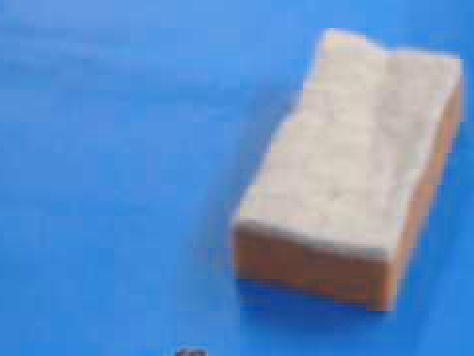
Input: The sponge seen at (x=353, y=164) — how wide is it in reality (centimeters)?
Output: Around 6.1 cm, I'd say.
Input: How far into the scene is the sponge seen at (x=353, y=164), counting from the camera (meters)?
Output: I'd estimate 0.435 m.
